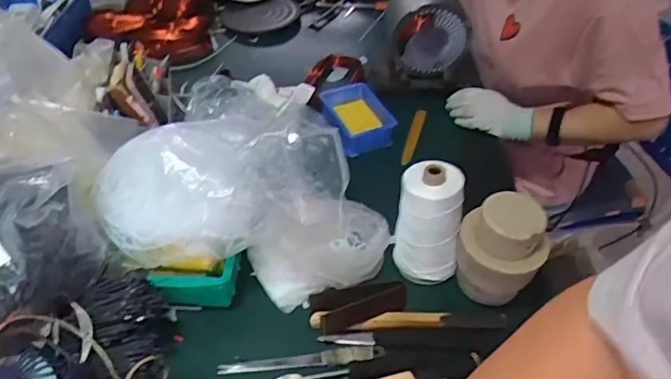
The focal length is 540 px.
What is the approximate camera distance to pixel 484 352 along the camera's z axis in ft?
2.29

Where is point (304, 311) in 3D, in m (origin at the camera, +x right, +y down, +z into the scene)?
(-0.044, 0.173, 0.758)

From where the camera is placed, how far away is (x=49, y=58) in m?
0.83

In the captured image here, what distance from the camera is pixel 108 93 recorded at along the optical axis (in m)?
0.90

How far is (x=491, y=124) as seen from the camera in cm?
104.9

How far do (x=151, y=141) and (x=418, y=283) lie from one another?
425 mm

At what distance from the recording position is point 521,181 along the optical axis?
1189mm

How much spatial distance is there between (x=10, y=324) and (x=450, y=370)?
0.51 meters

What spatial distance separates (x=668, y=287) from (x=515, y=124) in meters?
0.76

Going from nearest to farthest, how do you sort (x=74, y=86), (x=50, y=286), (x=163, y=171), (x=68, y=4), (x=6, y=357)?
(x=6, y=357) → (x=50, y=286) → (x=163, y=171) → (x=74, y=86) → (x=68, y=4)

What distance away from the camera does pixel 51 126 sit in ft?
2.46

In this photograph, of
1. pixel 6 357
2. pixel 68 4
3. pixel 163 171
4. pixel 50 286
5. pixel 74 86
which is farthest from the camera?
pixel 68 4

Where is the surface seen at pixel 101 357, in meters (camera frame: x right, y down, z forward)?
(-0.253, 0.181, 0.577)

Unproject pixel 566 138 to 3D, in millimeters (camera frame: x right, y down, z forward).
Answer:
(434, -96, 1009)

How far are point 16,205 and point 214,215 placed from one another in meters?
0.21

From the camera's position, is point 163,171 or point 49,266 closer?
point 49,266

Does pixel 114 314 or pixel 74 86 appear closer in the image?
pixel 114 314

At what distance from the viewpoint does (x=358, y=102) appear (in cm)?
106.3

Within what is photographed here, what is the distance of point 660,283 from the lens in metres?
0.35

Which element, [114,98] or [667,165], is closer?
[114,98]

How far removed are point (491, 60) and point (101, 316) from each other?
0.83m

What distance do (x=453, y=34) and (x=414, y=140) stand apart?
8.98 inches

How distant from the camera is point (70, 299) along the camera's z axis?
24.46 inches
